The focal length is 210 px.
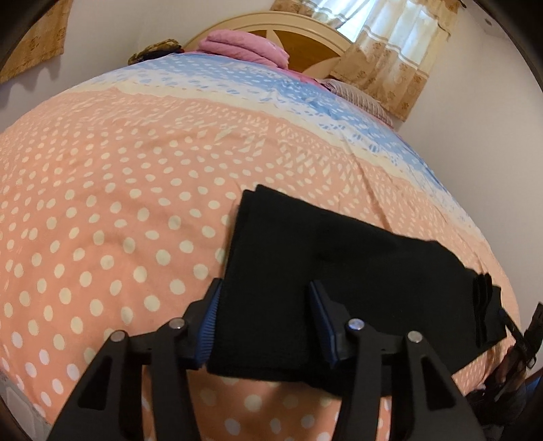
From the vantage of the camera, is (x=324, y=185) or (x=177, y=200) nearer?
(x=177, y=200)

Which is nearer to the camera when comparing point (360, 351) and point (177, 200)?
point (360, 351)

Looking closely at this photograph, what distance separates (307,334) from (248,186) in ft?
0.444

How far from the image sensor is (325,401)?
0.300 ft

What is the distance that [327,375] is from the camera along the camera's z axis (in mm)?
87

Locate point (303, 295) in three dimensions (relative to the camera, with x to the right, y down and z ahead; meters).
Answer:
(0.021, 0.035, 0.110)

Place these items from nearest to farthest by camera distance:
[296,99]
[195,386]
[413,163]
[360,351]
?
[360,351] → [195,386] → [296,99] → [413,163]

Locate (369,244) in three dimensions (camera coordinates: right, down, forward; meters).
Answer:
(0.083, 0.010, 0.152)

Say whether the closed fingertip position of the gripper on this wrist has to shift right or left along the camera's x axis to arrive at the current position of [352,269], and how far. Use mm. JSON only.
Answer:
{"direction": "right", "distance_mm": 61}

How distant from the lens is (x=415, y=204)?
32.2cm

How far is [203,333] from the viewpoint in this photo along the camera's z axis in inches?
2.83

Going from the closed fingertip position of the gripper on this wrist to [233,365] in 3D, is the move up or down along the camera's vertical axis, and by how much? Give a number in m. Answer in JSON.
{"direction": "down", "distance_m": 0.028}

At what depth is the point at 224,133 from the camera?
0.237 m

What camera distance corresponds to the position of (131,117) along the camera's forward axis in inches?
7.92

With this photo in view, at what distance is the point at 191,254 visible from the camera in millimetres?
123

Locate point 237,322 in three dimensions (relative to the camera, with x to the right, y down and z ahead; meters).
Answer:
(-0.014, 0.044, 0.093)

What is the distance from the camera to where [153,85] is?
0.300m

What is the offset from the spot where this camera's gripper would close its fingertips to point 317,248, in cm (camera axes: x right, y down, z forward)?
(3.4, -2.4, 0.2)

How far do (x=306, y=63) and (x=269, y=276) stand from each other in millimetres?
1847

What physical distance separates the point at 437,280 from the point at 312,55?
71.84 inches

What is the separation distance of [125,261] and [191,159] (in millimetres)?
117

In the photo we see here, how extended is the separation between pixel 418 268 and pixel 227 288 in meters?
0.171

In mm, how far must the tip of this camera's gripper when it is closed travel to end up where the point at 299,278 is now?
27

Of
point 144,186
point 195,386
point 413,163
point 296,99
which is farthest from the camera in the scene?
point 413,163

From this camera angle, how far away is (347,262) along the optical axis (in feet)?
0.452

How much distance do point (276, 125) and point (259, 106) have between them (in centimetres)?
8.4

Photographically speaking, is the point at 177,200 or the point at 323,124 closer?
the point at 177,200
